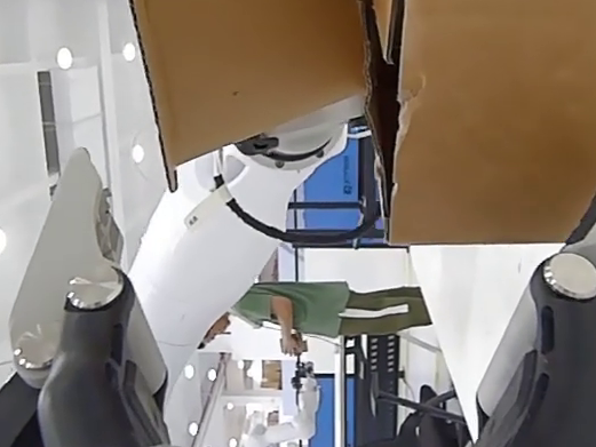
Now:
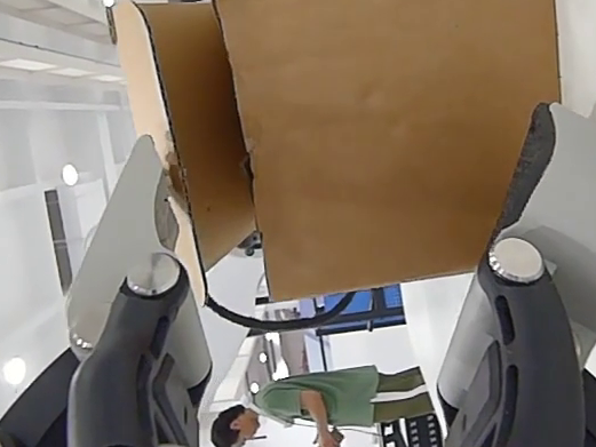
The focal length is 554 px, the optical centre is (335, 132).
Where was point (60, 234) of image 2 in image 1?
[49, 116]
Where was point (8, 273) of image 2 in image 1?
out of view
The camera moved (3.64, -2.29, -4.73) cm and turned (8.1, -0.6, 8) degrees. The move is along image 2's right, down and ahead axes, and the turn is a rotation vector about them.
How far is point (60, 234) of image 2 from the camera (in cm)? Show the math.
Same point in image 1: (49, 116)
Lens distortion: small
Corrected for the turn = (49, 116) rotated by (-8.1, 0.6, -8) degrees = (59, 234)
Parallax in x = 59 − 60 = -1 px, too small to triangulate
Depth by eye ≈ 479.1 cm
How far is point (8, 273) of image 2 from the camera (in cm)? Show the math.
Same point in image 1: out of view, so can't triangulate
Depth by eye ≈ 430.9 cm
